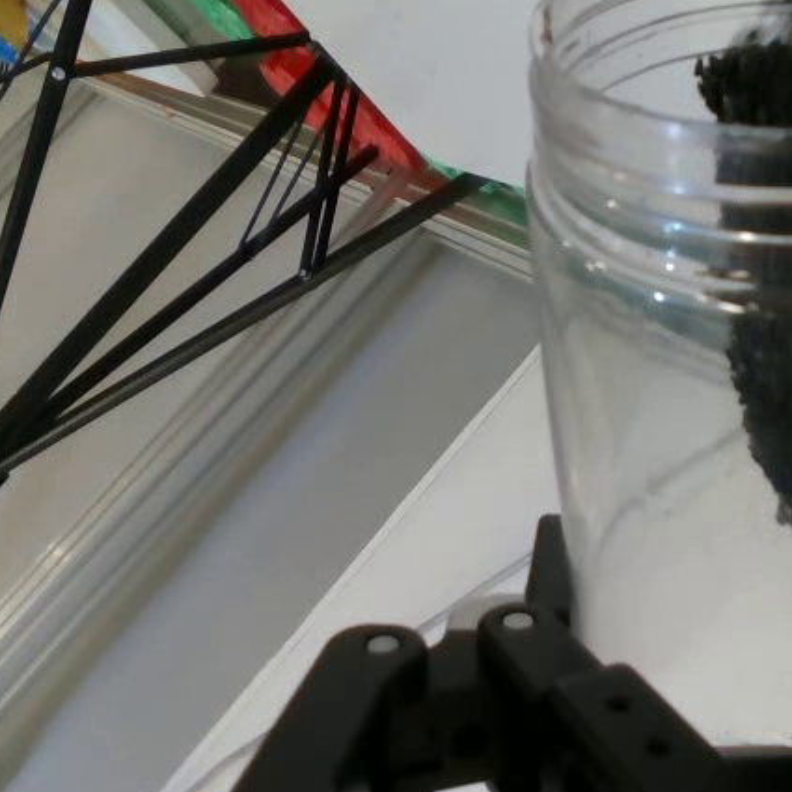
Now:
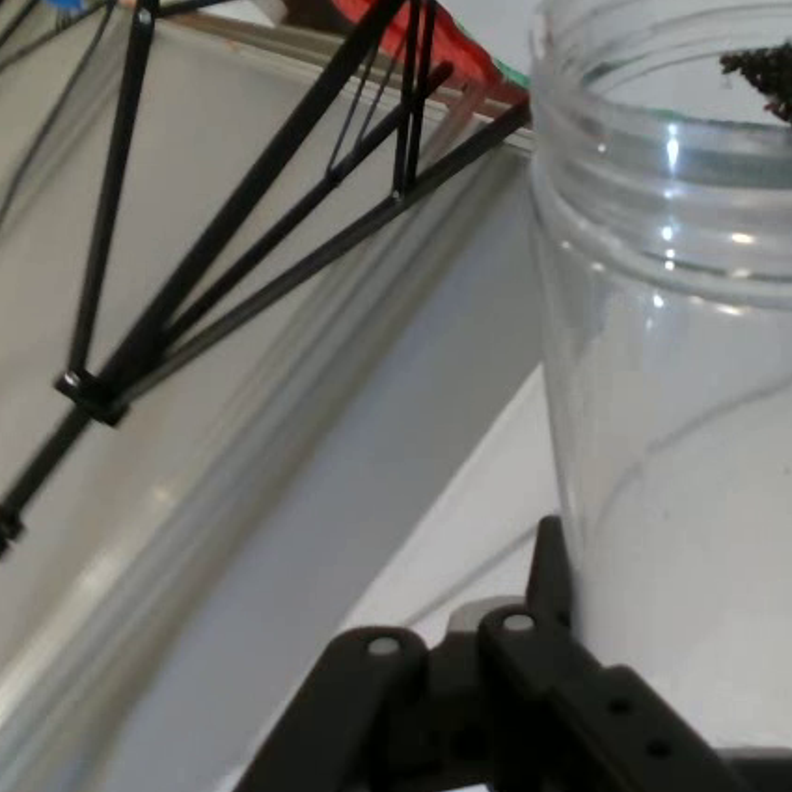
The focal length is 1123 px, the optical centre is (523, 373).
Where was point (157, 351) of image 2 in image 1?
[44, 417]
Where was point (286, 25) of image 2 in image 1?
[215, 94]
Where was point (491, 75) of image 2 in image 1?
[415, 163]
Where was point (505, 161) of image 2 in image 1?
[424, 246]
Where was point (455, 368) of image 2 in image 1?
[359, 450]
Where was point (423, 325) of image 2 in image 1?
[331, 404]
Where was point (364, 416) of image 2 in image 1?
[262, 494]
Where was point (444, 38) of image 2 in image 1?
[370, 122]
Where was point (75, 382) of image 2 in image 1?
out of view
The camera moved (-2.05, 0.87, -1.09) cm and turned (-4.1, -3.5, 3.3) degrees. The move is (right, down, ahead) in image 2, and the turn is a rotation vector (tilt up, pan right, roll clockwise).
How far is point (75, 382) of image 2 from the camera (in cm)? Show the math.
Same point in image 1: out of view, so can't triangulate
Estimated depth ≈ 89.3 cm
